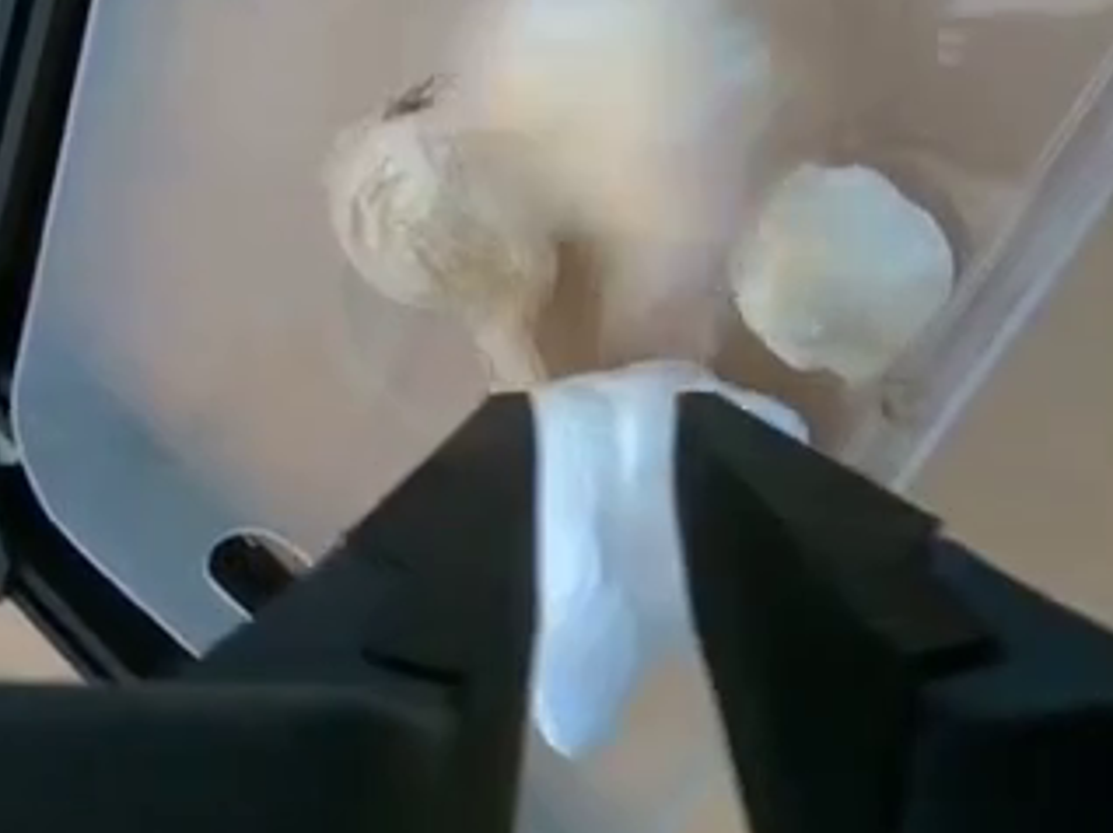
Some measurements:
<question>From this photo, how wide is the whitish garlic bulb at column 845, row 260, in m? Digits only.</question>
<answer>0.034</answer>
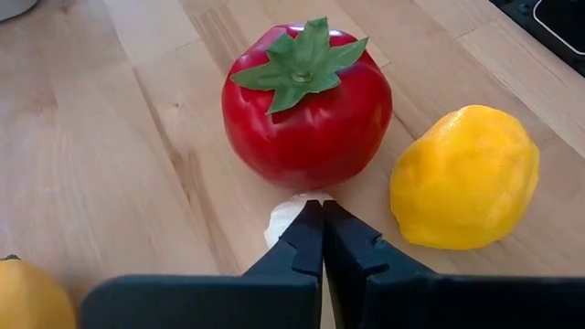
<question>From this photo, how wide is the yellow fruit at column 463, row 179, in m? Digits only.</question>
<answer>0.062</answer>
